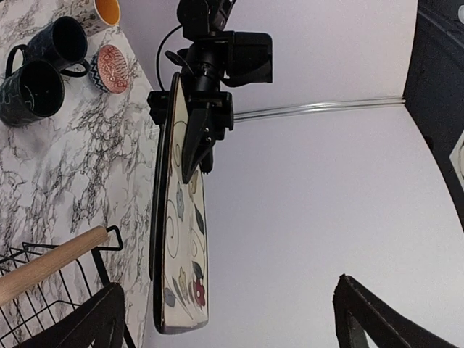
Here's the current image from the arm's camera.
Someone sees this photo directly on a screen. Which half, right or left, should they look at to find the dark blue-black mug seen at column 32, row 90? left
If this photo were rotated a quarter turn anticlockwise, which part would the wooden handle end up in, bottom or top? bottom
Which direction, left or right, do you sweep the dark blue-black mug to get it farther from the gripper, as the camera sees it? left
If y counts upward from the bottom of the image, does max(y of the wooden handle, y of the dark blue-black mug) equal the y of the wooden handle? no
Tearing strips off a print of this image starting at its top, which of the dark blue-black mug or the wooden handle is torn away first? the dark blue-black mug
